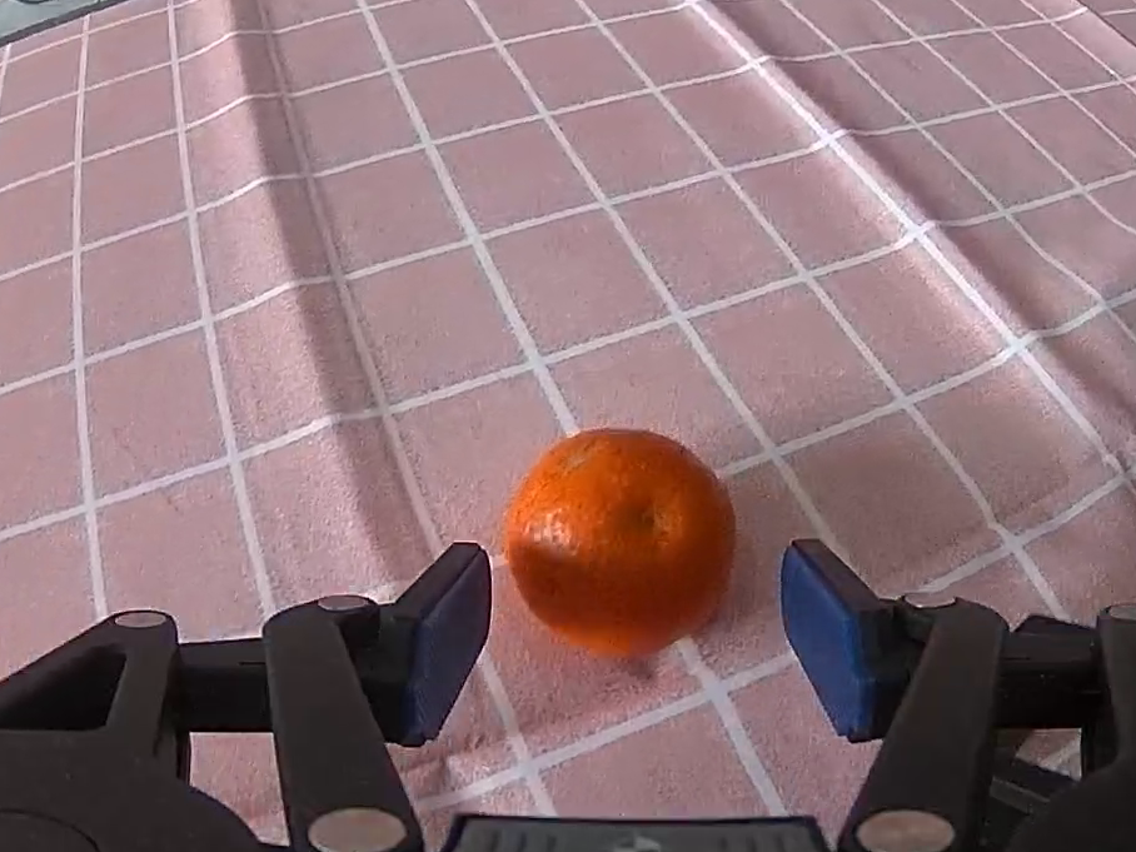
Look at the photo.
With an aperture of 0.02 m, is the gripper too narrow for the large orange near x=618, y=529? yes
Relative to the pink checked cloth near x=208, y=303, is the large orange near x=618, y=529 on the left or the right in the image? right
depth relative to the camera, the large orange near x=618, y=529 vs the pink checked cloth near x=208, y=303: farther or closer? closer
